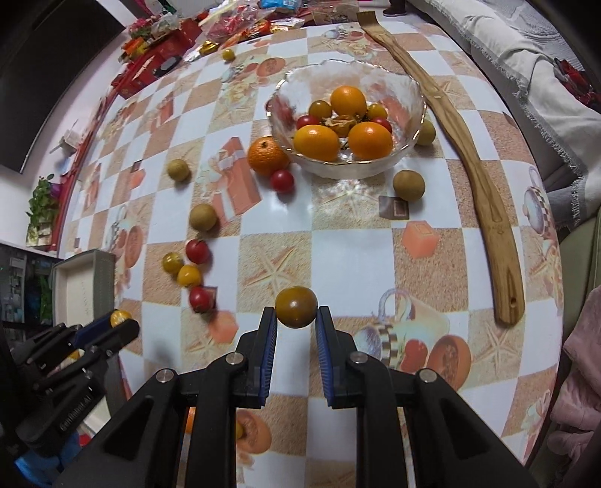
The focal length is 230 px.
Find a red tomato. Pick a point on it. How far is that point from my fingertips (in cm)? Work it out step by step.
Where the fingertips would meet: pixel (297, 319), depth ≈ 12.9 cm
Red tomato: pixel (282, 180), depth ≈ 17.8 cm
Ahead = object depth - fingertip depth = 17.8 - 12.9 = 4.9 cm
Right of the fingertips ≈ -1.1 cm
Down from the fingertips ≈ -9.7 cm
Total distance = √(ahead² + right² + down²) = √(4.9² + (-1.1)² + (-9.7)²) = 10.9 cm
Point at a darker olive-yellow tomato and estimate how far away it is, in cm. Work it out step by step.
Position in the image: (296, 307)
Edges: (274, 307), (317, 307)
Apparent size = 317 - 274 = 43 px
Real size ≈ 2.1 cm
Distance = focal length · real size / apparent size = 230 · 2.1 / 43 = 11.2 cm
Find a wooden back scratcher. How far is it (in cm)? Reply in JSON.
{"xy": [485, 203], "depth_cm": 13.7}
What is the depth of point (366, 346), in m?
0.15
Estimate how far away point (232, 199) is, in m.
0.20
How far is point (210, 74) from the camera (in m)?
0.27
